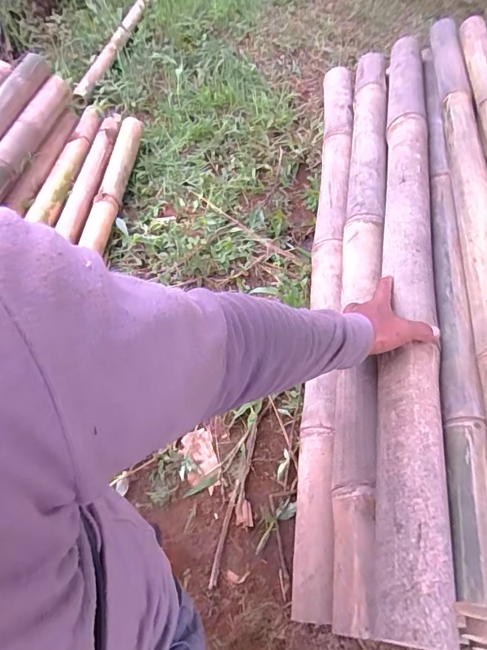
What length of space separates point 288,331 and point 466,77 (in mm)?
889

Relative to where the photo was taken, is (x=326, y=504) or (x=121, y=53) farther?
(x=121, y=53)

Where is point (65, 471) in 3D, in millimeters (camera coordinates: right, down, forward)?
(-56, 46, 138)

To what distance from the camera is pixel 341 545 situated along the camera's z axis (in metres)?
0.507

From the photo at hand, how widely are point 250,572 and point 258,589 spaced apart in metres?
0.022

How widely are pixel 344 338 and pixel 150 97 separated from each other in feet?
3.363

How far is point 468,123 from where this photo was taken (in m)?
0.825

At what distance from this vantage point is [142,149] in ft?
3.415

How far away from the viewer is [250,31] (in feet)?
5.069

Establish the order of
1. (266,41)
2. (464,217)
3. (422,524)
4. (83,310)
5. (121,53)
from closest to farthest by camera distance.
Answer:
(83,310) < (422,524) < (464,217) < (121,53) < (266,41)

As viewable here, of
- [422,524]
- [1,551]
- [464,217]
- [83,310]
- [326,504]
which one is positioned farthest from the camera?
[464,217]

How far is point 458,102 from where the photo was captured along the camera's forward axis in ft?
2.923

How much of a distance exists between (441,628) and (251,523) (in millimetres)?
287

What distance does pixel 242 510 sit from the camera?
625 mm

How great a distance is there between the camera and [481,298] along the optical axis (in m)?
0.585

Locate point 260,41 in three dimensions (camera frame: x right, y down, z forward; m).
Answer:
(0.059, -0.975, 1.506)

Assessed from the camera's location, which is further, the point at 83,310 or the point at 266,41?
the point at 266,41

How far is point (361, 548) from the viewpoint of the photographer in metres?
0.483

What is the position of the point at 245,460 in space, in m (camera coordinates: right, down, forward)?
(0.003, 0.209, 0.675)

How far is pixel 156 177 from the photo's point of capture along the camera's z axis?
1008 millimetres

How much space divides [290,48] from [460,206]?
3.589ft

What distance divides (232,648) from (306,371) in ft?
1.280

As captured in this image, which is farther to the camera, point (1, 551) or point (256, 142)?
point (256, 142)
